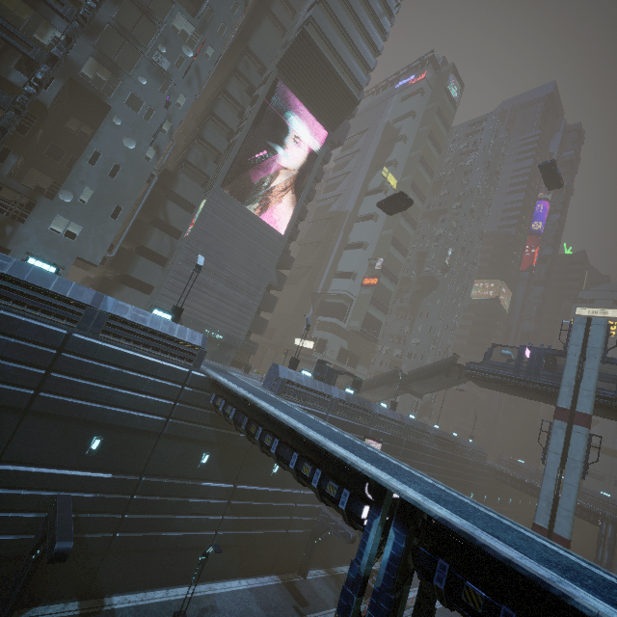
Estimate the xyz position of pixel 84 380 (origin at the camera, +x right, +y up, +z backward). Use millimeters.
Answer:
(-10643, -3410, -14648)

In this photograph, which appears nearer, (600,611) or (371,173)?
(600,611)

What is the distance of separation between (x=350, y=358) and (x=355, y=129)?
56.3 metres

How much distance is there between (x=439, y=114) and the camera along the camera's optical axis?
6188cm

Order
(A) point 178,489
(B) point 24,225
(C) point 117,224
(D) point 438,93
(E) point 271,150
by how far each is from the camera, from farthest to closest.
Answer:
(D) point 438,93 > (E) point 271,150 > (C) point 117,224 > (B) point 24,225 > (A) point 178,489

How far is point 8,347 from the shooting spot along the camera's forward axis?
12.9m

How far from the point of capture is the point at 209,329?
29.6m

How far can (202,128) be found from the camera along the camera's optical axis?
3089cm

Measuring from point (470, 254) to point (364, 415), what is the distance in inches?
2183

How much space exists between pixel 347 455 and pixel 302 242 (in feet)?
209

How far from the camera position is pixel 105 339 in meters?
15.4

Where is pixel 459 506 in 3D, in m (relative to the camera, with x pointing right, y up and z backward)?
(4.39, -5.76, -8.97)

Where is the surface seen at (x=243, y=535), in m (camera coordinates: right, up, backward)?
(-4.34, -15.14, -20.58)

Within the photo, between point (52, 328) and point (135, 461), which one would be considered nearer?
point (52, 328)

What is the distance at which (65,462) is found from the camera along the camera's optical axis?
1450 cm

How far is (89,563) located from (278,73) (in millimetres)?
41759

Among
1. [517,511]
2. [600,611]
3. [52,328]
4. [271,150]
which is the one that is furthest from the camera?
[517,511]

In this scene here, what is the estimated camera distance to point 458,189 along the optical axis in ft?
234

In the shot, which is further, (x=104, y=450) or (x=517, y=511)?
(x=517, y=511)

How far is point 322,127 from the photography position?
1582 inches

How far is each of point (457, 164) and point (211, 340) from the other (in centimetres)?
7436

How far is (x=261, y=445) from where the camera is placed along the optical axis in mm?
13711

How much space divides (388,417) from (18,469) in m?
27.1
